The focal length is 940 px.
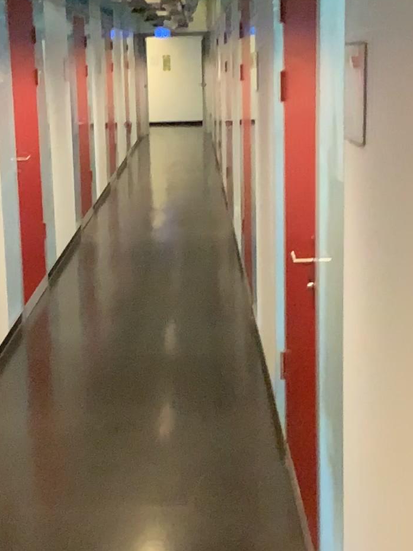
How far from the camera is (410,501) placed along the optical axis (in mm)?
1633

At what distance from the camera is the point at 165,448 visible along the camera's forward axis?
412 cm

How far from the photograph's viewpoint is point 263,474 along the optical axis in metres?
3.88

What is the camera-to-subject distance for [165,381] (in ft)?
16.1

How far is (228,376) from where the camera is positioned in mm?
4976

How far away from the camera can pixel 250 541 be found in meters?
3.36

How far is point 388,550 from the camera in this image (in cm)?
182

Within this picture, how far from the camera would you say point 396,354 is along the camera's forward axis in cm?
170

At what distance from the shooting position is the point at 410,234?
1565 mm
